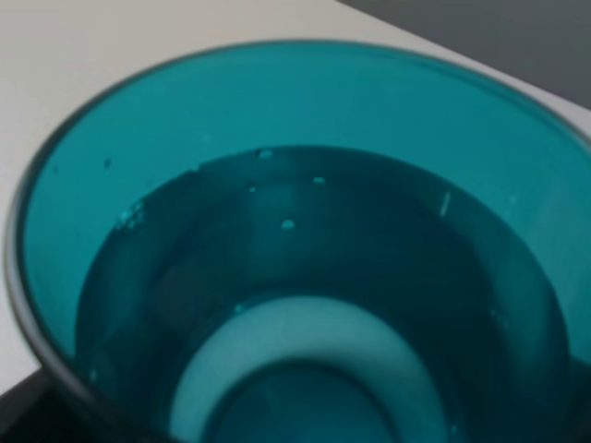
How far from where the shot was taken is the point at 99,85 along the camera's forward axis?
0.842 ft

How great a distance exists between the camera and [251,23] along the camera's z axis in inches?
12.14

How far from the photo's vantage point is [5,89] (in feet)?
0.823

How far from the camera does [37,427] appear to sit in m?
0.090

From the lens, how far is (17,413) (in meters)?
0.090

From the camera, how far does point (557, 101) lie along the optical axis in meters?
0.268

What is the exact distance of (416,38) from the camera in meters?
0.310
